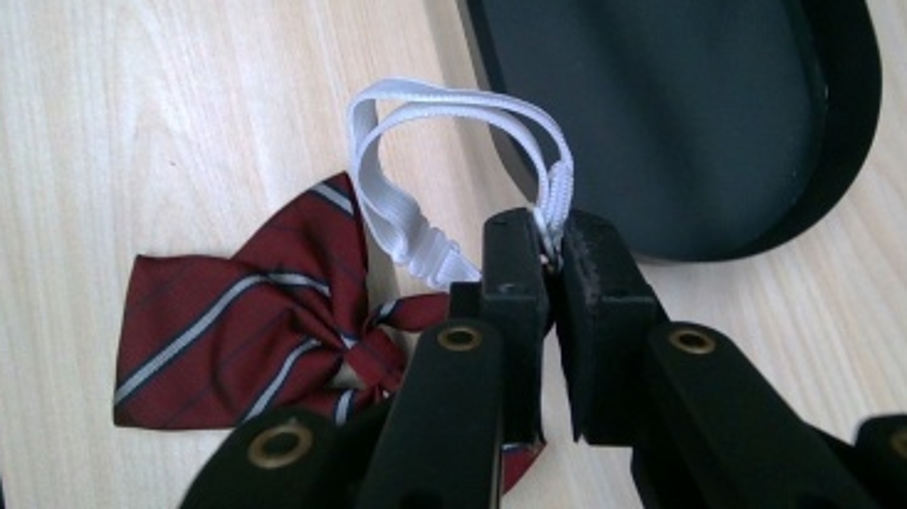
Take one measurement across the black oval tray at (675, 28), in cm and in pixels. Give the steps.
True span ≈ 15.2 cm
Opposite edges: (495, 88), (878, 88)
Apparent span = 878 − 495 = 383 px
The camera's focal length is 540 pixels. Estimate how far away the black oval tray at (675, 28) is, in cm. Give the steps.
Depth = focal length × true span ÷ apparent span = 540 × 15.2 ÷ 383 = 21.4 cm
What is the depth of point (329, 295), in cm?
20.0
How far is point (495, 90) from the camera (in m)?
0.22
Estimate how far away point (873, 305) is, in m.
0.23
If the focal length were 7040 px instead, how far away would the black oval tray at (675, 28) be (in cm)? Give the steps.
Depth = focal length × true span ÷ apparent span = 7040 × 15.2 ÷ 383 = 279.4 cm
